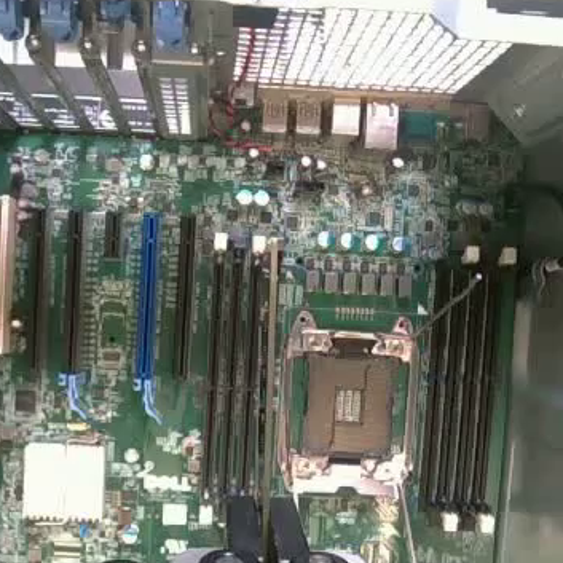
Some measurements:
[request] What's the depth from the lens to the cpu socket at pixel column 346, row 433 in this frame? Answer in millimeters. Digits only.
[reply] 353
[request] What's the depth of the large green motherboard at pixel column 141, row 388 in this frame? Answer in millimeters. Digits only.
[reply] 341
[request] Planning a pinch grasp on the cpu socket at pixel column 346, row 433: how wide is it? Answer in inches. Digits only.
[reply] 3.0
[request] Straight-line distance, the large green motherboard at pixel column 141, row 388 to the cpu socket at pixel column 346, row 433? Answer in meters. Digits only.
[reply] 0.118
